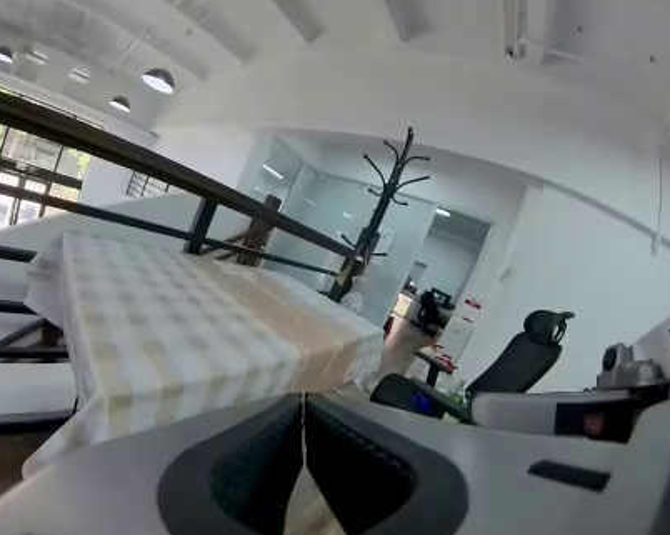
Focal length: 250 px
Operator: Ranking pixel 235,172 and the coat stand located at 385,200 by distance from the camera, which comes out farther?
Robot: Looks like pixel 235,172.
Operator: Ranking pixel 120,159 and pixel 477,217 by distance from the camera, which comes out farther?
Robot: Looks like pixel 477,217.
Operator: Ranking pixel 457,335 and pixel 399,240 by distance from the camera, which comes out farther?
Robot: Looks like pixel 399,240.
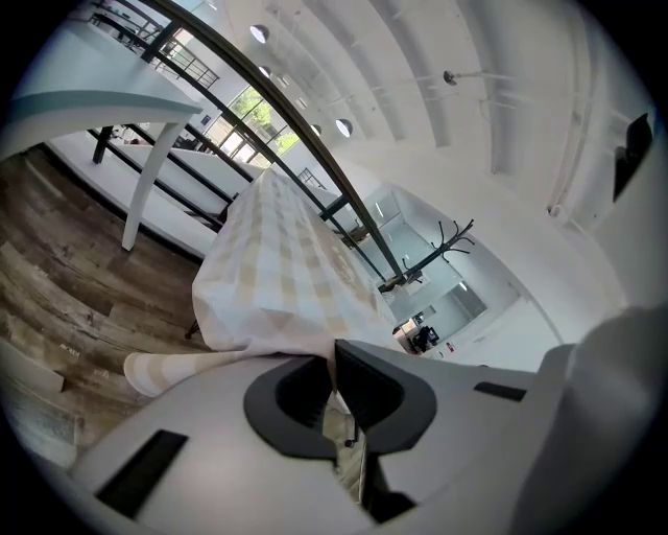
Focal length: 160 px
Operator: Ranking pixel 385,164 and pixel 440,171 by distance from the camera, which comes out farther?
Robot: Looks like pixel 385,164.
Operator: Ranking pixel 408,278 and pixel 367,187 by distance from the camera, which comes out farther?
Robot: Looks like pixel 367,187.
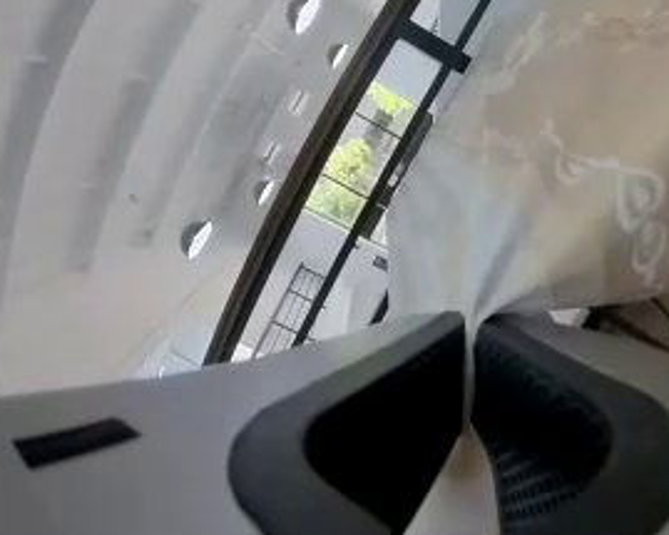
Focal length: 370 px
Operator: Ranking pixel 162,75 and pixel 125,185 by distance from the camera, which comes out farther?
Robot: Looks like pixel 125,185.
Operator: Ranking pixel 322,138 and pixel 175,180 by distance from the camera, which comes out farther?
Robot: Looks like pixel 175,180.
